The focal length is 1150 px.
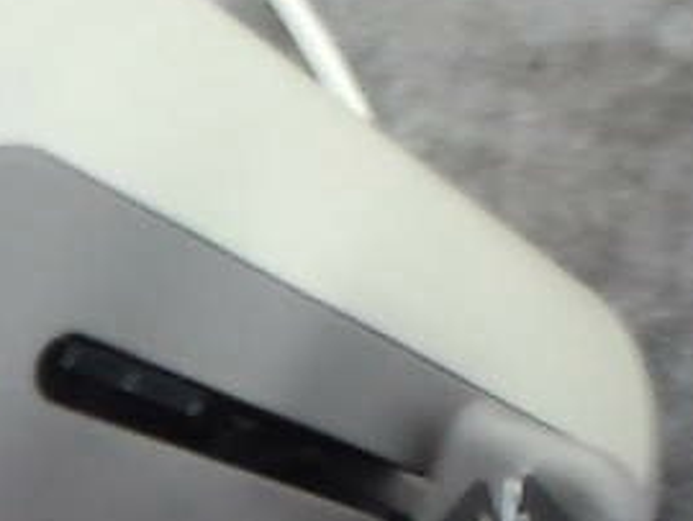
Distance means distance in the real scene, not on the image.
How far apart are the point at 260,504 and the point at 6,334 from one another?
1.55 inches

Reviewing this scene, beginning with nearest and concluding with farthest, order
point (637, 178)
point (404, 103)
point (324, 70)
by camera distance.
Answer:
point (637, 178)
point (404, 103)
point (324, 70)

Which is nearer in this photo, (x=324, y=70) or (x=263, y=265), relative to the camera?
(x=263, y=265)

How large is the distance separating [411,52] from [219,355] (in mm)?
203

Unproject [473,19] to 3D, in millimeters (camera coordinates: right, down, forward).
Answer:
(34, -65, 310)

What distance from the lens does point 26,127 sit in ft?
0.384

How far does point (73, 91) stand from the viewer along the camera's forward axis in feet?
0.398

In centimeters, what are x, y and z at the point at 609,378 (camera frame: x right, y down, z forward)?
(4.5, 2.0, 19.4)

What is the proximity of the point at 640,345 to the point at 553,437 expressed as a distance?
7.0 cm

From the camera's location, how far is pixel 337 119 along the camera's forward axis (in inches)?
6.03

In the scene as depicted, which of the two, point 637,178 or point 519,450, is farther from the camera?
point 637,178

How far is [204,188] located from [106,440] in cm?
2.9

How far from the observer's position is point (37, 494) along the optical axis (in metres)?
0.121

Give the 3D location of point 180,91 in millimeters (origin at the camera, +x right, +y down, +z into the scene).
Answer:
(-18, -19, 132)

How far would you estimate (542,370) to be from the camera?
177mm

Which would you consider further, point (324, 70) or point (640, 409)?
point (324, 70)

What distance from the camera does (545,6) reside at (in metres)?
0.294

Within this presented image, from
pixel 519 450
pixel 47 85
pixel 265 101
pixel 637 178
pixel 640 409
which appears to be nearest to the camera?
pixel 47 85

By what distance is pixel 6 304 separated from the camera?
0.381 feet

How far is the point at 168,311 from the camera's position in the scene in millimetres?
128

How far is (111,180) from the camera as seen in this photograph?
12.3 cm

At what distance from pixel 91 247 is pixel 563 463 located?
0.265 ft
